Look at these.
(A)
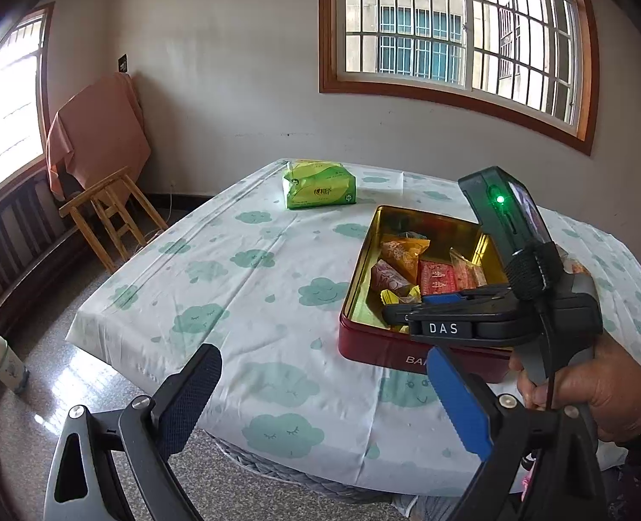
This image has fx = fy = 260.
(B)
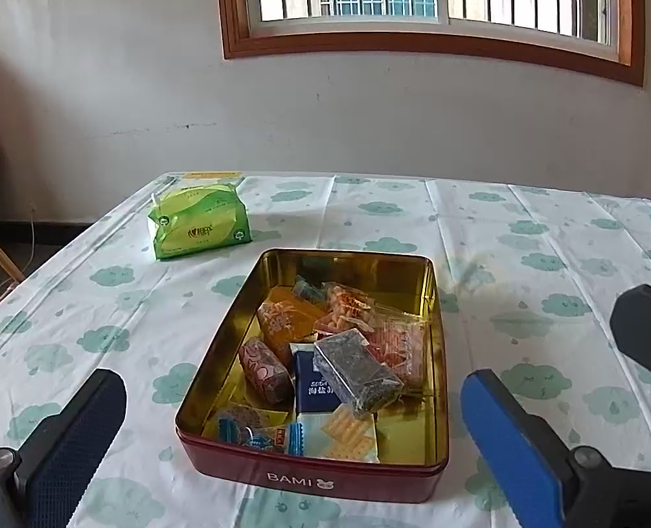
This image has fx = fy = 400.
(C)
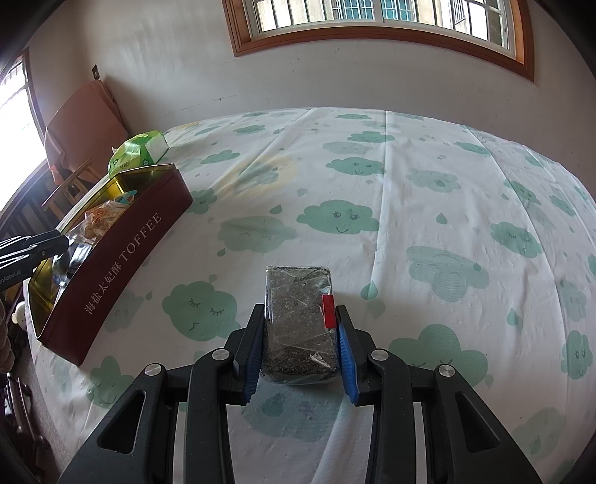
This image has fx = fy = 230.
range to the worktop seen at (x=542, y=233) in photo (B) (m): 0.545
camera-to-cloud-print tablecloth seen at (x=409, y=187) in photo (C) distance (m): 0.208
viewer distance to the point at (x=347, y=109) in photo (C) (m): 0.423
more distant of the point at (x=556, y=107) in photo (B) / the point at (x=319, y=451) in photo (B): point at (x=556, y=107) in photo (B)
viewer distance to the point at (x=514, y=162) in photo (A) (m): 1.018
